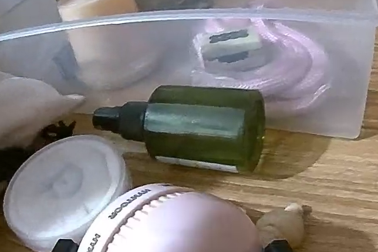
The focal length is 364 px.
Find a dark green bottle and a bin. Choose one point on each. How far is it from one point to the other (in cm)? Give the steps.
Dark green bottle: pixel (200, 131), depth ≈ 16.6 cm
Bin: pixel (176, 20), depth ≈ 16.1 cm
Offset across the image ≈ 5.3 cm
Depth offset = 16.6 − 16.1 = 0.5 cm
Straight-line distance = √(offset across the image² + depth offset²) = √(5.3² + 0.5²) = 5.3 cm
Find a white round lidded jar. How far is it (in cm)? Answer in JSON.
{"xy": [64, 190], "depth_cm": 16.3}
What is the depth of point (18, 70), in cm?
23.7
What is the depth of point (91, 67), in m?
0.211
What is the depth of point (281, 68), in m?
0.162
